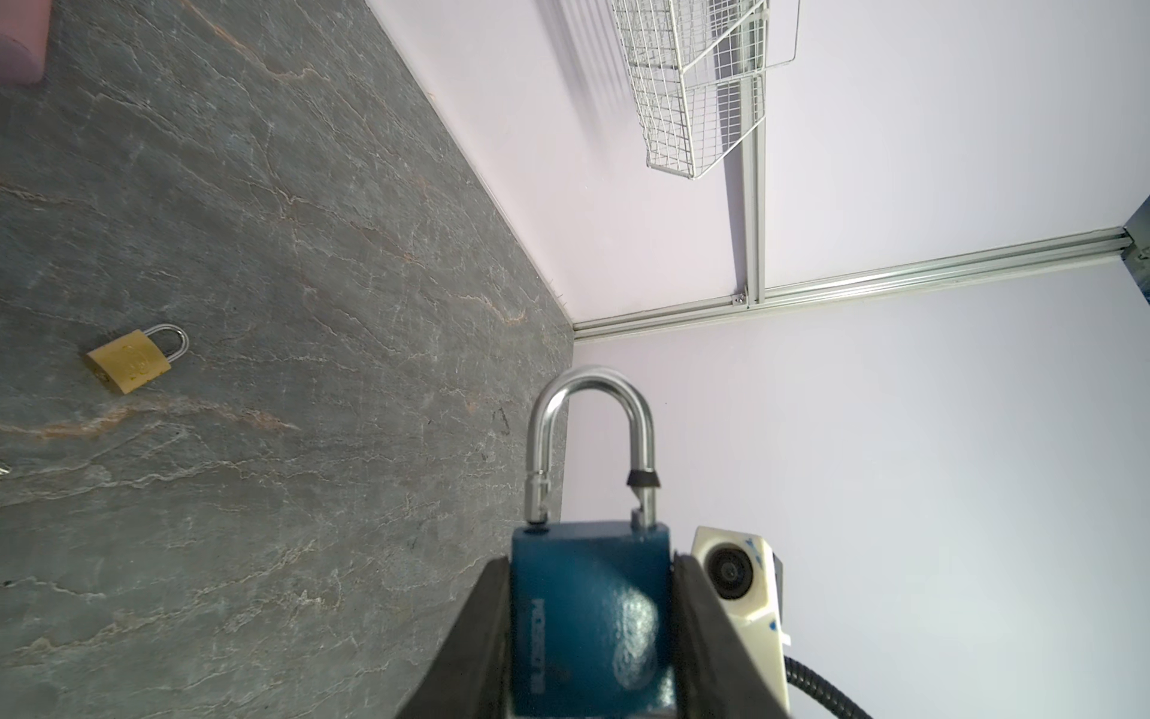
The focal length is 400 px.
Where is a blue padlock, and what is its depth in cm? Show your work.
Location: (589, 570)
Edges: (512, 544), (669, 539)
Apparent size = sqrt((669 - 512)**2 + (544 - 539)**2) = 157 px
True size ~ 3.5 cm
Distance from the camera = focal length * true size / apparent size = 400 * 3.5 / 157 = 8.9 cm
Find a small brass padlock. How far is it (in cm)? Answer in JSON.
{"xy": [129, 360], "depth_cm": 21.7}
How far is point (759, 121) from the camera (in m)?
0.51
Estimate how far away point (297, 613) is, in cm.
29.0
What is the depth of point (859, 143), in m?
0.57
